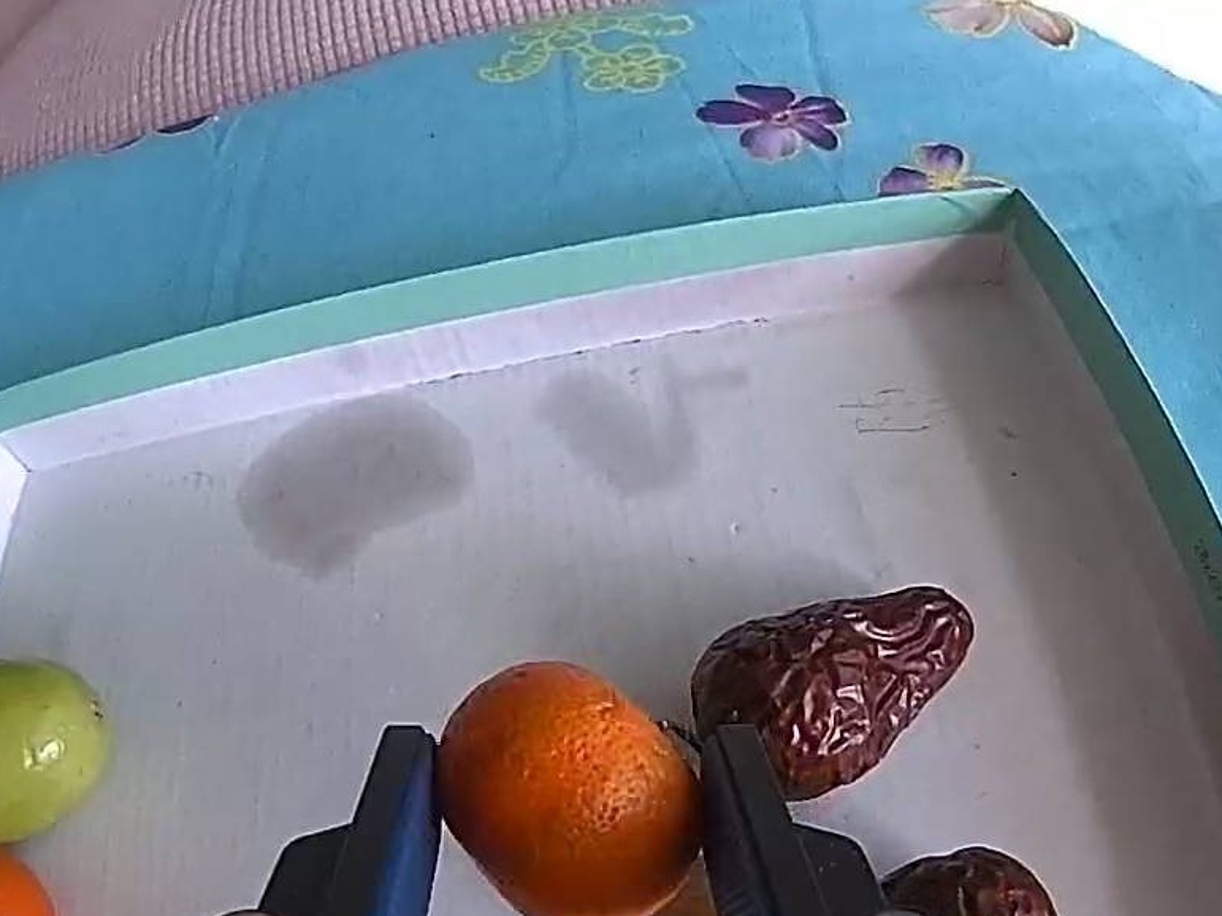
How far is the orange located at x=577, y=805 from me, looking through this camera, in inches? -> 4.2in
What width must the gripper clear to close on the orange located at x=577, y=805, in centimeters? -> 3.5cm
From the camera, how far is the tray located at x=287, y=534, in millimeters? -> 226mm
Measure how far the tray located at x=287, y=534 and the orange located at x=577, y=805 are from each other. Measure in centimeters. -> 14.0cm
